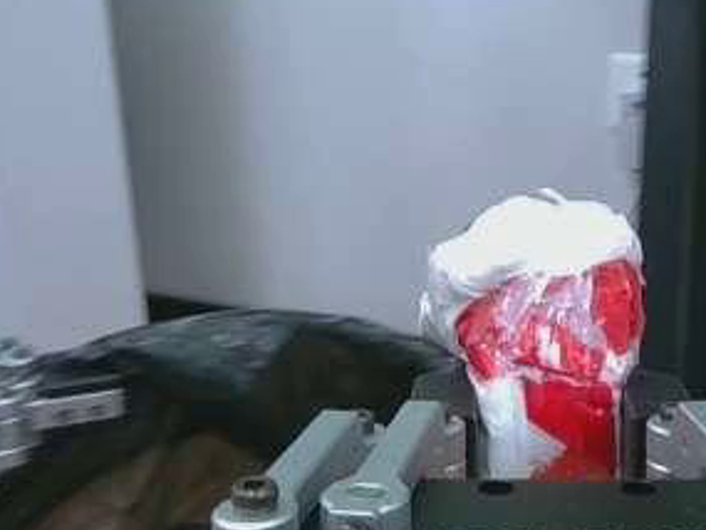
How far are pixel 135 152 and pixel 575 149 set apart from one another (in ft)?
2.197

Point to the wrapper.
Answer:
[536, 310]

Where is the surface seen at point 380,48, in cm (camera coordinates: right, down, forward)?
(3.4, -26.6, 118.1)

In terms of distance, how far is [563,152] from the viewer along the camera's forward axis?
3.589 ft

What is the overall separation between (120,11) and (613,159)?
2.382ft

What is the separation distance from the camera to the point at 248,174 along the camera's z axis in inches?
53.30

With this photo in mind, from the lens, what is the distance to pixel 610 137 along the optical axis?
1057 millimetres

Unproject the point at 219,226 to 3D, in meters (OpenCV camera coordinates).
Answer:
(-0.184, -0.057, 1.412)

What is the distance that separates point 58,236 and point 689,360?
2.140 feet

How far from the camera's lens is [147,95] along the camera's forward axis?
140.6 cm

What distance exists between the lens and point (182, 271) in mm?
1479

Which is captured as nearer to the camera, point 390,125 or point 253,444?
point 253,444

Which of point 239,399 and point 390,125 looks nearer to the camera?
point 239,399

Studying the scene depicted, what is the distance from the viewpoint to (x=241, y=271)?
1.418m

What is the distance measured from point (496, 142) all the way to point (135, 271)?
1.445 ft

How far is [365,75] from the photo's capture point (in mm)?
1204

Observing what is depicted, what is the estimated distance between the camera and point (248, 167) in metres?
1.350

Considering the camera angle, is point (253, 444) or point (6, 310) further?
point (6, 310)
